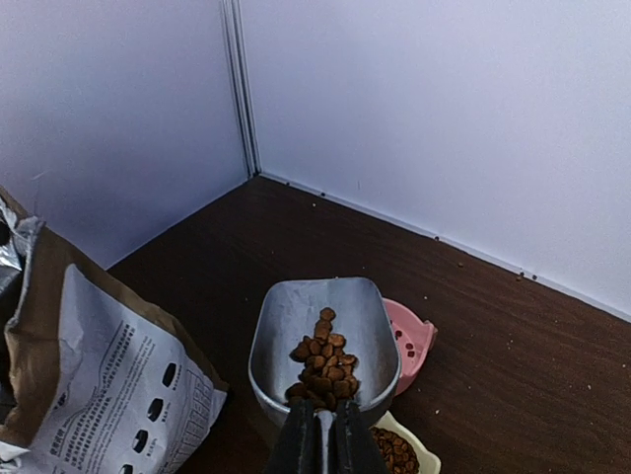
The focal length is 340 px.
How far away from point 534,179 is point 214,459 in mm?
572

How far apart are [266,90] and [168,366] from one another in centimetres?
63.8

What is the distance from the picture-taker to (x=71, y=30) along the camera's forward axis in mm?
383

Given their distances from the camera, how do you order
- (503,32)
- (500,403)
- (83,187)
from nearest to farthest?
(500,403), (503,32), (83,187)

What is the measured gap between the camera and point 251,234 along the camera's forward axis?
2.028 ft

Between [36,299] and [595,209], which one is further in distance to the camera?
[595,209]

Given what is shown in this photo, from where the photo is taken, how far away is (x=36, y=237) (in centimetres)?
14.6

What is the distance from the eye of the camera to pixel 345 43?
1.721ft

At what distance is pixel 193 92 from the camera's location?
0.640 meters

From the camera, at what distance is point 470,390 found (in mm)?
348

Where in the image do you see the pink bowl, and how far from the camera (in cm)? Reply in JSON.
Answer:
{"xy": [412, 341], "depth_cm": 38.3}

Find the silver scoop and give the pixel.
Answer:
(324, 337)

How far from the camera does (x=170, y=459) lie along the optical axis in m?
0.197

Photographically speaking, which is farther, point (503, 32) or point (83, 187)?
point (83, 187)

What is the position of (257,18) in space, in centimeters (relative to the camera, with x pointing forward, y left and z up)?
(60.0, 13.3, 45.7)

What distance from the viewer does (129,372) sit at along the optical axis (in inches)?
7.31

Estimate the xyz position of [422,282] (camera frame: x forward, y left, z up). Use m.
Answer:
(0.498, -0.158, -0.075)

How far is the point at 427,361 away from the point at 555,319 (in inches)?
8.97

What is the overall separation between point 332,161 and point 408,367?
45.5 cm
